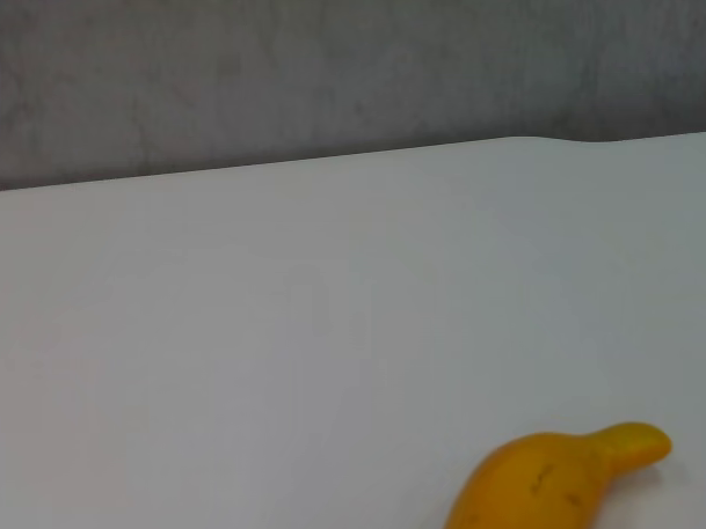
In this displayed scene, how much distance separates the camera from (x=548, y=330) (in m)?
0.316

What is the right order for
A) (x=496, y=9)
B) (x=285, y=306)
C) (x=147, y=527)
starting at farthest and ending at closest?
(x=496, y=9)
(x=285, y=306)
(x=147, y=527)

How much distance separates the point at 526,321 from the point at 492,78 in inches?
8.69

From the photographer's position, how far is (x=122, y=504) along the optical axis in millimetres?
254

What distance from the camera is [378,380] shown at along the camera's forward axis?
11.65 inches

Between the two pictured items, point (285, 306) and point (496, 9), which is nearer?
point (285, 306)

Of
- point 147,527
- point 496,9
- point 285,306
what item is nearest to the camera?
point 147,527

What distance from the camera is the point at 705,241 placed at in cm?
36.3

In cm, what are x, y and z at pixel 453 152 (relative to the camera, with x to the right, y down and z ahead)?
(6.5, -7.2, 45.5)

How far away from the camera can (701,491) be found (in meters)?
0.247

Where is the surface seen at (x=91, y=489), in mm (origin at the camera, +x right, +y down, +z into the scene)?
(-96, 83, 259)

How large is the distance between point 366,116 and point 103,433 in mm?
281

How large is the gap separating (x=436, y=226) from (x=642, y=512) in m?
0.186

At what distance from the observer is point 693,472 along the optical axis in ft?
0.832

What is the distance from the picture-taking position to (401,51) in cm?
45.3

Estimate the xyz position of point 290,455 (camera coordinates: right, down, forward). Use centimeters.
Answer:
(-2.4, 7.3, 26.7)

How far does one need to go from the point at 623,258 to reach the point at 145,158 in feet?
0.961

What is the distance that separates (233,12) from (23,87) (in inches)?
5.04

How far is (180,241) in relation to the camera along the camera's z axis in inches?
15.29

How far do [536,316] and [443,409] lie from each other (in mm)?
71

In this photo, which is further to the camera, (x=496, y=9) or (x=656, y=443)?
(x=496, y=9)

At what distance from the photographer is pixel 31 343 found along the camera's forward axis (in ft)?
1.070
